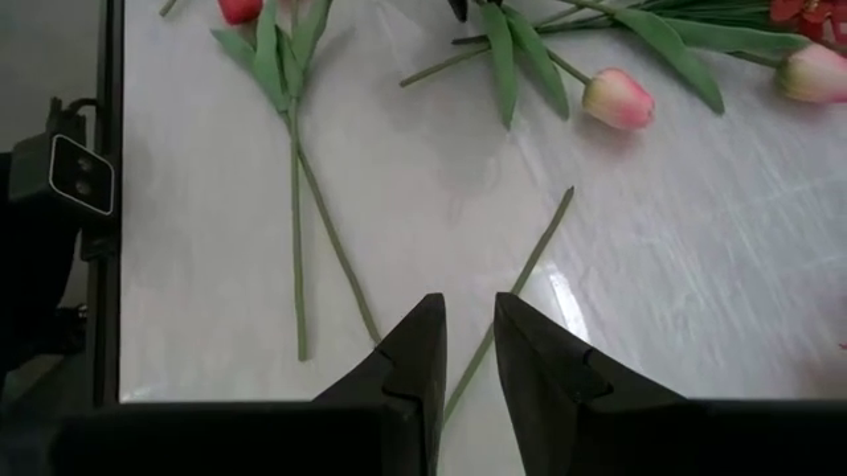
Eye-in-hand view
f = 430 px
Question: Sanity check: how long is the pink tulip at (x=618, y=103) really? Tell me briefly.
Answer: The maximum extent of the pink tulip at (x=618, y=103) is roughly 1.7 inches.

